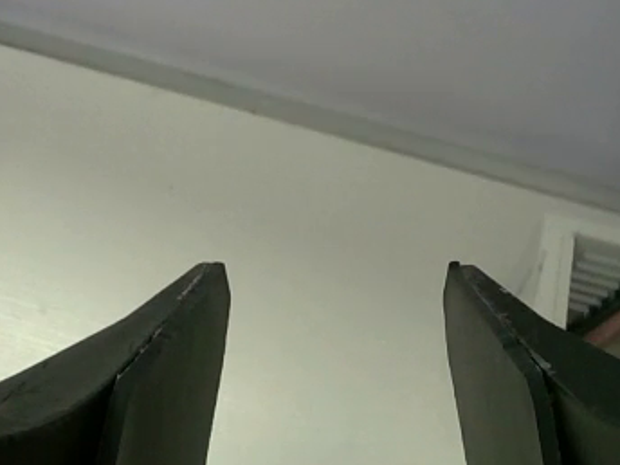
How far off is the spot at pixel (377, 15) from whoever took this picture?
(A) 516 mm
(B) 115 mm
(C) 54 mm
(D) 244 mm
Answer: (A)
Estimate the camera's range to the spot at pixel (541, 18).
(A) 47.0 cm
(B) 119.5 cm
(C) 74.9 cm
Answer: (A)
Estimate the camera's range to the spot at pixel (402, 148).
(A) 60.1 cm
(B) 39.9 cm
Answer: (A)
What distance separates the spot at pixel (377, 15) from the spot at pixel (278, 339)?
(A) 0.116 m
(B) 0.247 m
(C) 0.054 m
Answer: (B)
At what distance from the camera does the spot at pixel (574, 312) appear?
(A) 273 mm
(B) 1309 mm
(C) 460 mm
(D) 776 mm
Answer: (C)
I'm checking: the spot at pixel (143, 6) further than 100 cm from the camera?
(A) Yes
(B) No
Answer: (B)
